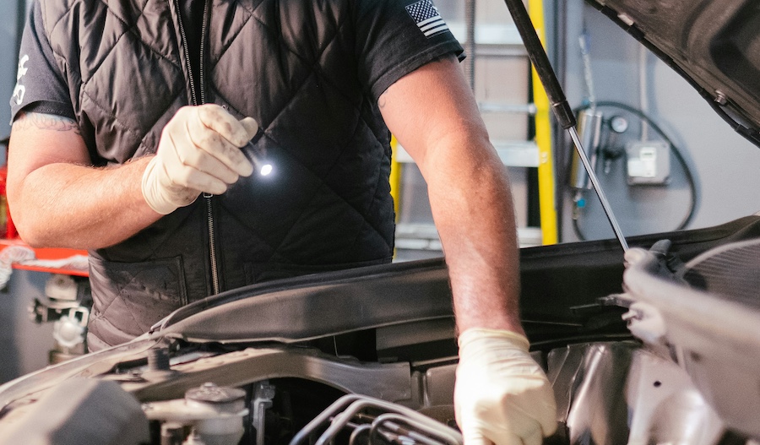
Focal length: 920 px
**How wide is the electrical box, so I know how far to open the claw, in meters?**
0.1 m

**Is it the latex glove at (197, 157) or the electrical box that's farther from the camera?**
the electrical box

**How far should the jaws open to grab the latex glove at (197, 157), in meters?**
0.1 m

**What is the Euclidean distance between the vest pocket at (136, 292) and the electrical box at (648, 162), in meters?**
1.3 m

